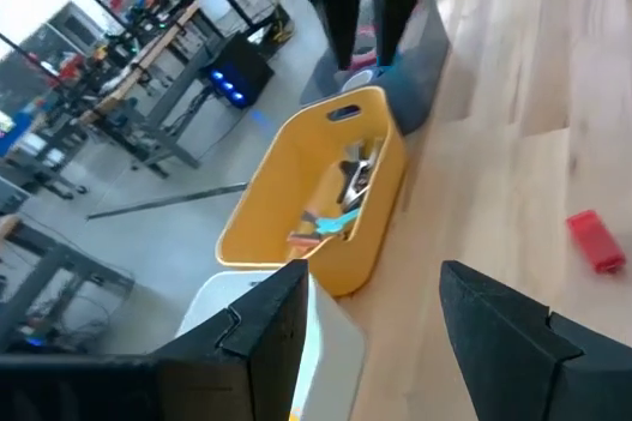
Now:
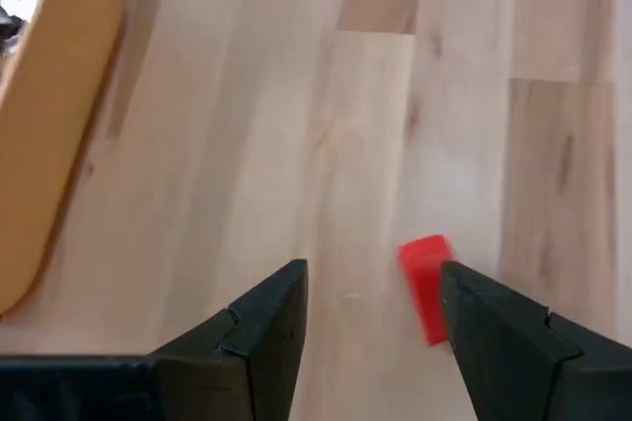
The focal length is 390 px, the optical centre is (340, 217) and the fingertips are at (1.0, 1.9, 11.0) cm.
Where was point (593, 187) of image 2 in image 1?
out of view
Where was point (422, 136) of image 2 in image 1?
[580, 173]
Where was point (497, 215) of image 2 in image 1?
out of view
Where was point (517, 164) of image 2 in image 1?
out of view
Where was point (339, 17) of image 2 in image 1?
[520, 131]
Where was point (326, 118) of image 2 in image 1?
[517, 178]
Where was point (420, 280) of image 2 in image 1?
[579, 231]
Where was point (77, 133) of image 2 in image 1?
[389, 209]
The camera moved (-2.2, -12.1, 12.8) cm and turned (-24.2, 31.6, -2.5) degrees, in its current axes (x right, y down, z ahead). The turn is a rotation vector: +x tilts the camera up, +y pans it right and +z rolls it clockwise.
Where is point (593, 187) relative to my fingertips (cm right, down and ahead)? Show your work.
In image 1: out of view, so can't triangulate
Depth by eye: about 15.9 cm
Right of the camera = (x - centre x) * depth / focal length = (593 - 340) * 15.9 / 390 = 10.3 cm
Down from the camera = (y - centre y) * depth / focal length = (187 - 217) * 15.9 / 390 = -1.2 cm
Offset = (right, down, depth) - fingertips = (10.3, -1.2, 15.9) - (1.0, 1.9, 11.0) = (9.3, -3.1, 4.9) cm
Would the fingertips close on that exact spot? no
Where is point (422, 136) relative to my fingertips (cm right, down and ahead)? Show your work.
In image 1: (580, 173)
Lens distortion: small
Without the rotation = (580, 173) rotated by (24.2, -31.6, 2.5) degrees = (356, 12)
Shift in y = 12 - 136 = -124 px
Pixels from centre = 12 - 217 = -205 px
Depth = (focal length * move down - pixels from centre * move ahead) / shift = (390 * (-12.1) - (-205) * 12.8) / (-124) = (-4719 - (-2624)) / (-124) = -2095 / (-124) = 16.9 cm
Right of the camera = (x - centre x) * depth / focal length = (422 - 340) * 16.9 / 390 = 3.6 cm
Down from the camera = (y - centre y) * depth / focal length = (136 - 217) * 16.9 / 390 = -3.5 cm
Offset = (right, down, depth) - fingertips = (3.6, -3.5, 16.9) - (1.0, 1.9, 11.0) = (2.6, -5.4, 5.9) cm
Would the fingertips close on that exact spot? no
